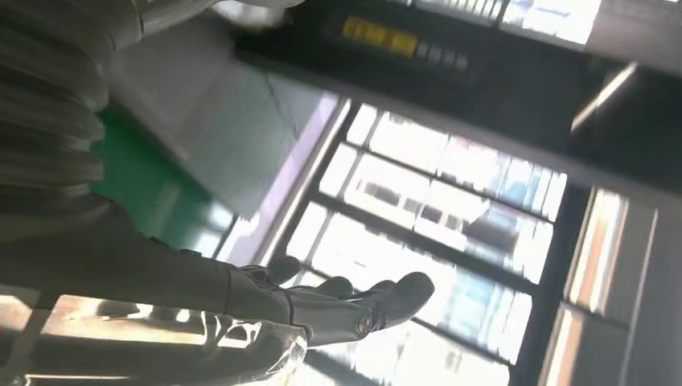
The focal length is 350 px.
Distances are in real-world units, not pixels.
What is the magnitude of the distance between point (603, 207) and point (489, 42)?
12.191 feet

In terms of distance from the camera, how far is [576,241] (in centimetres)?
312.6

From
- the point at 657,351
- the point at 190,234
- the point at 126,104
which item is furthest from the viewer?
the point at 657,351

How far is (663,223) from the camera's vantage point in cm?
294.1

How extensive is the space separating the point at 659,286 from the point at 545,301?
84.1cm

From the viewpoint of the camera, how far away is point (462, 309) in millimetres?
3094

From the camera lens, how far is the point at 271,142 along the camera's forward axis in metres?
0.752

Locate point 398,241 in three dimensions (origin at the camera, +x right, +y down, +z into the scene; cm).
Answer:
(57.4, 43.1, 339.6)

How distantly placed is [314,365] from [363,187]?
1763 millimetres

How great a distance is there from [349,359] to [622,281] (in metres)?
2.471

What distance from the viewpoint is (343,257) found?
341.4cm

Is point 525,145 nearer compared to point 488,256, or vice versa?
point 525,145

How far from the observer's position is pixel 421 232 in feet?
11.139

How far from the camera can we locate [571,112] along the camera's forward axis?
1.252ft

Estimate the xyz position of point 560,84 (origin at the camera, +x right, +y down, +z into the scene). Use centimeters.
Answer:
(24.8, -12.7, 38.4)

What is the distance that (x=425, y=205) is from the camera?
3475mm

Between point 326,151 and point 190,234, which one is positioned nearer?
point 190,234

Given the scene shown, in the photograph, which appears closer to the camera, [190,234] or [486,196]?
[190,234]

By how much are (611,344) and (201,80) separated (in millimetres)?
3660

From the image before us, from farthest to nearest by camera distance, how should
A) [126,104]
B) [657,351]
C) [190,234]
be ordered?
[657,351]
[190,234]
[126,104]

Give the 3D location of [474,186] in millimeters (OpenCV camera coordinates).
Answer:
(1348, -115, 3471)

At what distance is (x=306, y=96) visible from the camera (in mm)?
825

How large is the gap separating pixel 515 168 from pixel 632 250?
1.201m
